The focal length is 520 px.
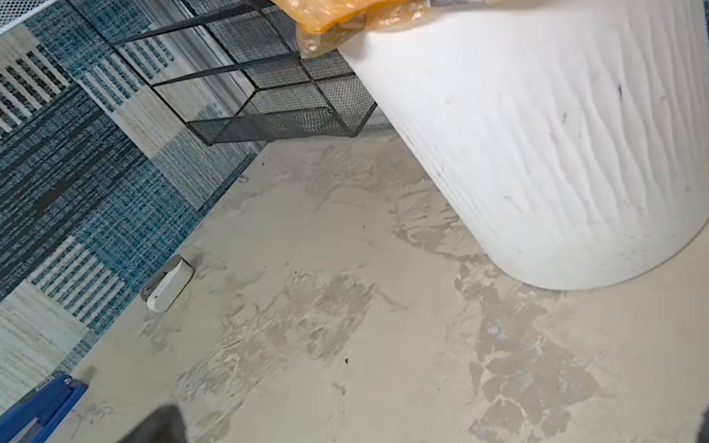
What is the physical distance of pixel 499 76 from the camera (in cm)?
24.9

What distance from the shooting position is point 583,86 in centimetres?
25.6

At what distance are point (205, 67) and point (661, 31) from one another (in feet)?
2.52

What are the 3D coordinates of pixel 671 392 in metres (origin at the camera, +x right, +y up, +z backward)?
(0.190, -0.096, -0.306)

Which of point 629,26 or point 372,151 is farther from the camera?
point 372,151

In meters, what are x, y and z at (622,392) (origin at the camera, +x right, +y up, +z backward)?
(0.168, -0.099, -0.324)

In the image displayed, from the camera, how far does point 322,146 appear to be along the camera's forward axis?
31.35 inches

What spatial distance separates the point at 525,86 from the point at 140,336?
0.61 m

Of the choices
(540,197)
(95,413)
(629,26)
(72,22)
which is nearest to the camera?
(629,26)

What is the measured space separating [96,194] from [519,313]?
2.160 ft

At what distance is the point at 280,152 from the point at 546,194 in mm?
614

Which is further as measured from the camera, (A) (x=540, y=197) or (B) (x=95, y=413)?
(B) (x=95, y=413)

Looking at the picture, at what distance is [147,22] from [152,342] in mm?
457

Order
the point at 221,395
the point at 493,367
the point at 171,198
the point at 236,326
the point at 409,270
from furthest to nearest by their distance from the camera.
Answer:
the point at 171,198
the point at 236,326
the point at 221,395
the point at 409,270
the point at 493,367

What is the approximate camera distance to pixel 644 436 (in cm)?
30.3

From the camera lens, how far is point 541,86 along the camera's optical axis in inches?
9.94

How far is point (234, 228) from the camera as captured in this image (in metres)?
0.78

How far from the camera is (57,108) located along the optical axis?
0.79 meters

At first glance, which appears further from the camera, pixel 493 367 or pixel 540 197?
pixel 493 367

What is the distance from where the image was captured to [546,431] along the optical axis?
13.42 inches

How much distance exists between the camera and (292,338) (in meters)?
0.55

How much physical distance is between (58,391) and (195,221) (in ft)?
0.99

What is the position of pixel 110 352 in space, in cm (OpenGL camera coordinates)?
(-28.9, -14.1, -74.2)
